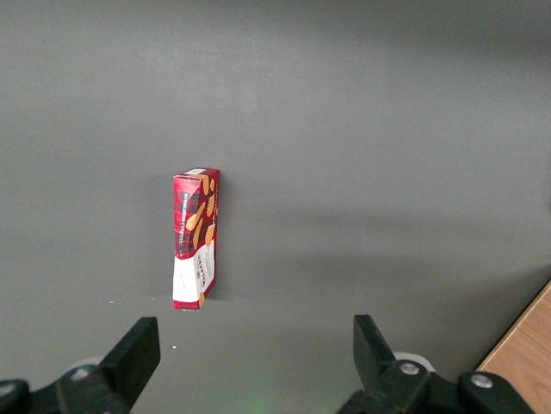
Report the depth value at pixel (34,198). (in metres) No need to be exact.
0.54

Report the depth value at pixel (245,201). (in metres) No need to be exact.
0.54

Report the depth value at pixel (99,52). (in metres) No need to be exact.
0.49

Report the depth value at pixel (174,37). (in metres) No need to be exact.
0.48

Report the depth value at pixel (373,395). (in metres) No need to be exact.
0.08

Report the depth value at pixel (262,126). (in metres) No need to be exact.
0.51

